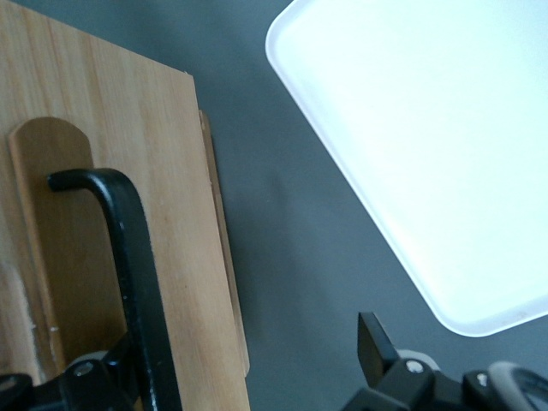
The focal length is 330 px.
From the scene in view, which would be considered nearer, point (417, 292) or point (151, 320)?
point (151, 320)

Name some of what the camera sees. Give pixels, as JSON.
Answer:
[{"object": "black wire handle", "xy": [129, 258]}]

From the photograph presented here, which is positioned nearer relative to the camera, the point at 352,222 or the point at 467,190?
the point at 467,190

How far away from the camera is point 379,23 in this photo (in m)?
0.324

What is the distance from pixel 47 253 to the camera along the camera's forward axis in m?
0.125

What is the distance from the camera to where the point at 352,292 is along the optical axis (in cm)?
37.4

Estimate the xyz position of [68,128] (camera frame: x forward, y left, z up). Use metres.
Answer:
(0.142, 0.091, 0.034)

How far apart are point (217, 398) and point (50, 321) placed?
0.372 feet

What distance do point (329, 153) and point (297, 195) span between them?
60mm

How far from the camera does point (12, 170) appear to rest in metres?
0.124

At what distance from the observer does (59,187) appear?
128mm

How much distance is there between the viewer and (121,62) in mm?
184

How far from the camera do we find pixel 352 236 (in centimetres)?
36.4

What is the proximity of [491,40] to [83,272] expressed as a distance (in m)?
0.358

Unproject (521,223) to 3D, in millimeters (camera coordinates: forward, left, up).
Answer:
(301, -224, -16)

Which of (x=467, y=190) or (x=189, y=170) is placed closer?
(x=189, y=170)

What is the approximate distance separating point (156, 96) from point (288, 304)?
29.2cm

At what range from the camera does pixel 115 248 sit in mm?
113
